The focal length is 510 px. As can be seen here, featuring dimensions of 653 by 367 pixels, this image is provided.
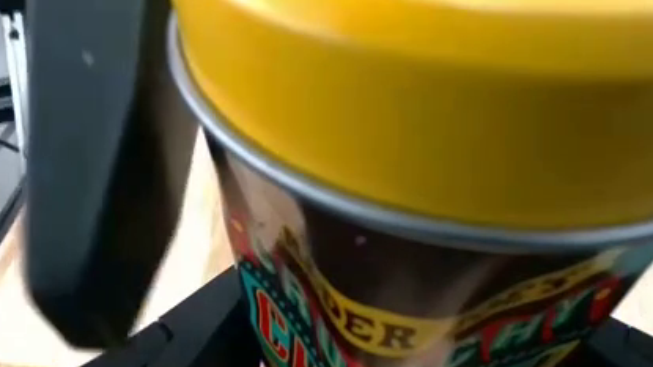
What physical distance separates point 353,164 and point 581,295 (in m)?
0.03

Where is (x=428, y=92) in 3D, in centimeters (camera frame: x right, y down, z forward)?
(0.7, -0.6, 3.6)

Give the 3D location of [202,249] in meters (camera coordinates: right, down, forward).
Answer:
(-0.085, 0.045, 0.349)

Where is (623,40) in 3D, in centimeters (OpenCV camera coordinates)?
(1.9, -0.9, 3.3)

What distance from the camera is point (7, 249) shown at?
0.39 meters

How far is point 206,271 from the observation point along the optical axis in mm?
333

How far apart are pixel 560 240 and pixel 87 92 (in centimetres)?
3.9

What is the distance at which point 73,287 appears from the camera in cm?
3.5

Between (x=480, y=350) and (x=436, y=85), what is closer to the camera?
(x=436, y=85)

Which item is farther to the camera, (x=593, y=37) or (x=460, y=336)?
(x=460, y=336)

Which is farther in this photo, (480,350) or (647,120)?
(480,350)

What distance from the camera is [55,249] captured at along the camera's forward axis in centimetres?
3.5

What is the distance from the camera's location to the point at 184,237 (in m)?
0.36

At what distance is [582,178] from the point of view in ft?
0.13

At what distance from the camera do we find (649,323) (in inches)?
9.47

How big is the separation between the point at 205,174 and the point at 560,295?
379mm

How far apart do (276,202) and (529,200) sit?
0.02 meters

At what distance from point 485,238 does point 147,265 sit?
0.03 m

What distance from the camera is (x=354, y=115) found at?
39 mm

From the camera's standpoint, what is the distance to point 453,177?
0.04 meters
